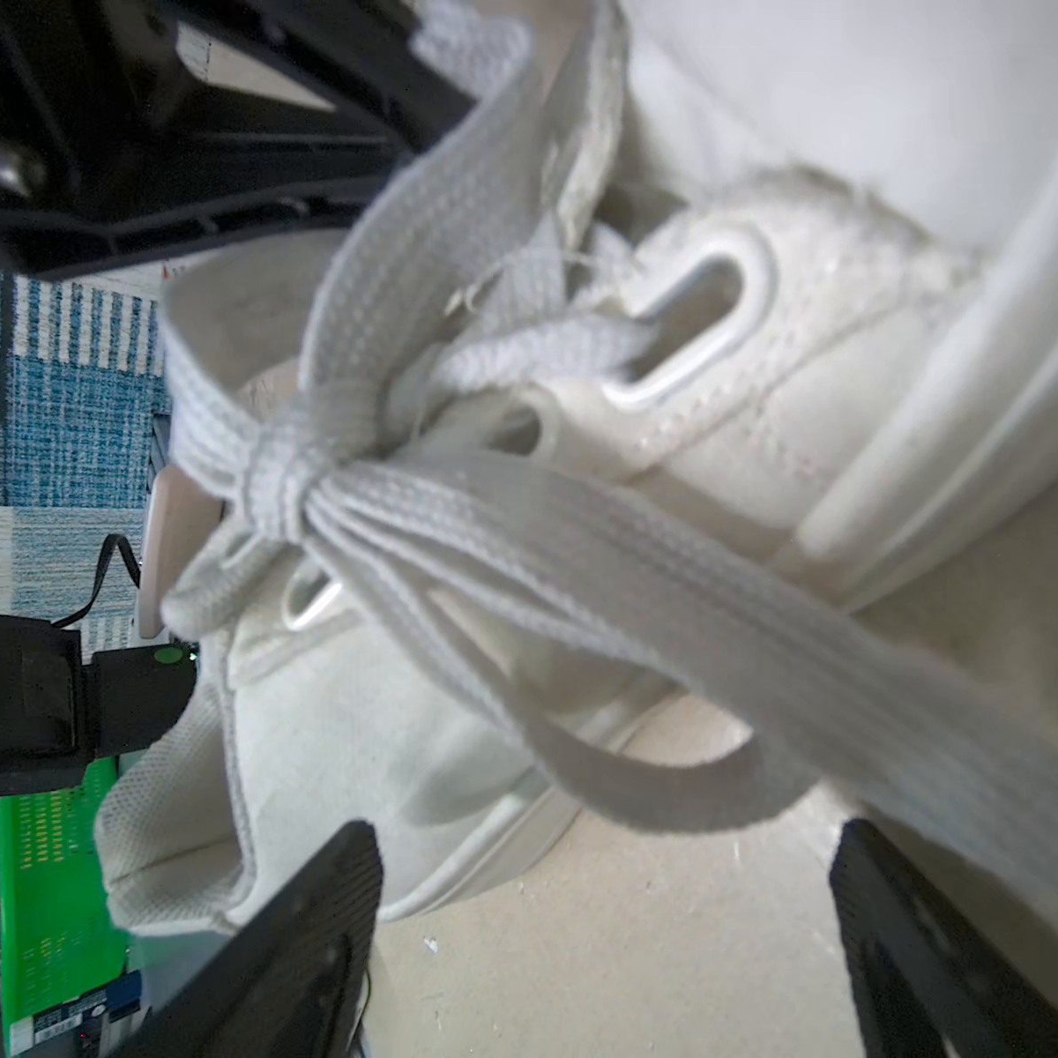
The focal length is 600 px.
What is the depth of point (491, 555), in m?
0.068
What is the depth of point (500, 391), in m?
0.079
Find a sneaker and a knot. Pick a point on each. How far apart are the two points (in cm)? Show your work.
Sneaker: at (671, 402), depth ≈ 6.9 cm
Knot: at (318, 431), depth ≈ 7.4 cm
Gap across the image ≈ 4.3 cm
Depth gap = 7.4 − 6.9 = 0.5 cm
Distance = √(gap across the image² + depth gap²) = √(4.3² + 0.5²) = 4.3 cm
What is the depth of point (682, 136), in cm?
7.2
